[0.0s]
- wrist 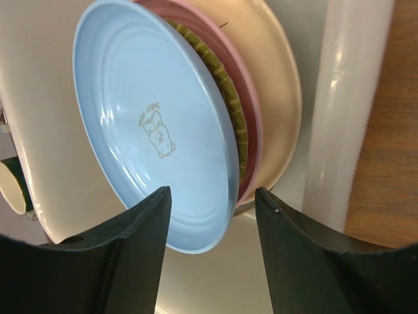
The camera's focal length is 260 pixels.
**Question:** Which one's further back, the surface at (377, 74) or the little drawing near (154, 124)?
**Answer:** The little drawing near (154, 124).

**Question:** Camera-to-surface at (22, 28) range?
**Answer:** About 0.232 metres.

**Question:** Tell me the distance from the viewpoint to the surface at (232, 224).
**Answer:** About 0.282 metres.

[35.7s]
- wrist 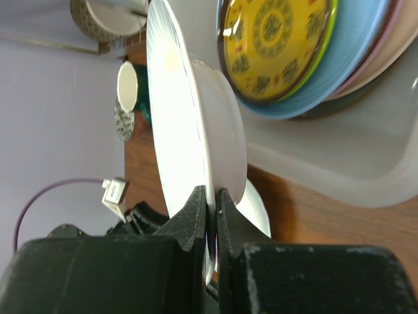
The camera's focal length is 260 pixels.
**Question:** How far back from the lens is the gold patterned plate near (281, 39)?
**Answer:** About 0.240 metres.

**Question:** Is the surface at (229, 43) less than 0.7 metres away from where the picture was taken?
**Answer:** Yes.

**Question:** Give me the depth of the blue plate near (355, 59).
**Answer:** About 0.178 metres.

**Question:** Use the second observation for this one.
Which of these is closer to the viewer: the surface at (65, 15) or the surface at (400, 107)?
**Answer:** The surface at (400, 107).

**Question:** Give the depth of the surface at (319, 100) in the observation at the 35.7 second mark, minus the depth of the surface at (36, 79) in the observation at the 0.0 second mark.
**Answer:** -0.043 metres.

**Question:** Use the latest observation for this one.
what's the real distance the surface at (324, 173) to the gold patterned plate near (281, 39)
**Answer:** About 0.137 metres.

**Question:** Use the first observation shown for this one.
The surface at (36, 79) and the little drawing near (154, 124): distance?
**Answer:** About 0.137 metres.

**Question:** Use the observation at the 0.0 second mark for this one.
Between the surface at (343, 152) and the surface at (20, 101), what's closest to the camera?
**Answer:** The surface at (343, 152).

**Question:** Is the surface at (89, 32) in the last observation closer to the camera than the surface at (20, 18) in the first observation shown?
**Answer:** No.

